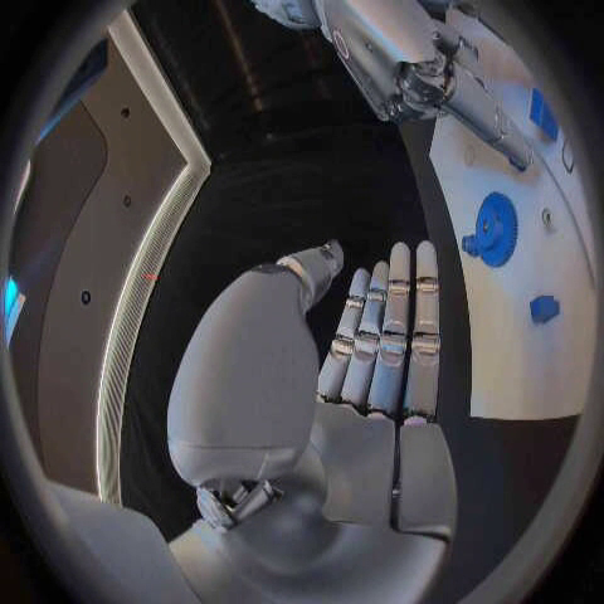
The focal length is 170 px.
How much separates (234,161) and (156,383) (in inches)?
53.56

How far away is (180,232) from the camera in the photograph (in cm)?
96.5

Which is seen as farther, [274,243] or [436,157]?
[274,243]

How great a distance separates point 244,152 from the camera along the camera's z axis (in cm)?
116.7

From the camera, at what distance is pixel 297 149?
988 millimetres

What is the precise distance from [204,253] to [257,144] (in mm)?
923

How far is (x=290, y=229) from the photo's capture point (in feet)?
2.439

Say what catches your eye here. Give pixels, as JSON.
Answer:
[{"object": "blue gear", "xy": [492, 229]}]

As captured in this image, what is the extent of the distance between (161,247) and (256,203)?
2.220 ft

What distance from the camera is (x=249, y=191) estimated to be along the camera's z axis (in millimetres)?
932

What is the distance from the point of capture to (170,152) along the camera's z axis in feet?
2.910

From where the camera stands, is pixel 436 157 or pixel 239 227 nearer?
pixel 436 157

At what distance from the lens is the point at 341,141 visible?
3.003ft

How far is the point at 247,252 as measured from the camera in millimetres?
754

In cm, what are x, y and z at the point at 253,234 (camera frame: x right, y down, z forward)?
(-24.9, -26.3, 78.8)

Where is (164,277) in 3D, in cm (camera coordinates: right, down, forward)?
(-86.2, -12.1, 83.4)

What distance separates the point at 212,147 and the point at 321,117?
3.260 feet

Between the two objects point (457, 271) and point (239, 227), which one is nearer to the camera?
point (457, 271)
